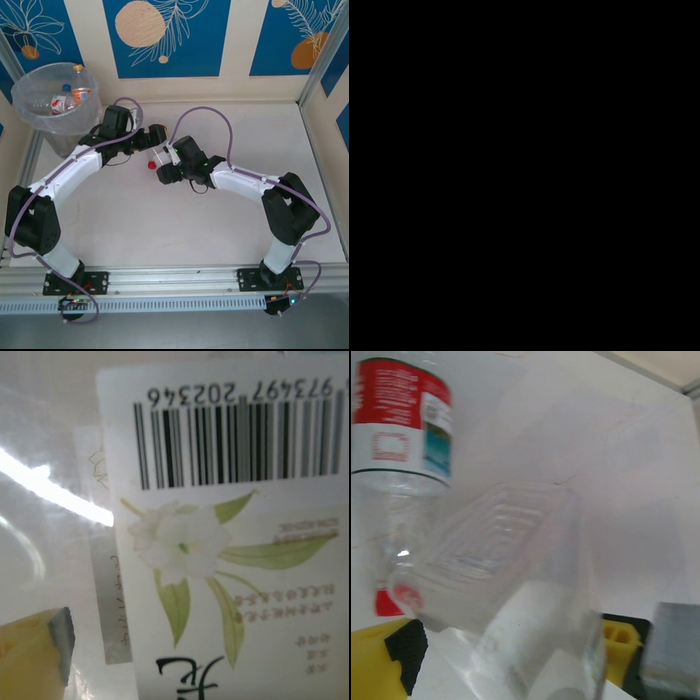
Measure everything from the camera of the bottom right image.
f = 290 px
What is the fingertip distance to the bottle at (396, 431)? A rough figure will do.
Answer:
roughly 19 cm
What is the remaining forward travel for the fingers to reach the red cap at (387, 603)? A rough figure will do.
Answer:
roughly 9 cm
In this picture, the red cap at (387, 603) is left of the gripper or right?
Answer:
left
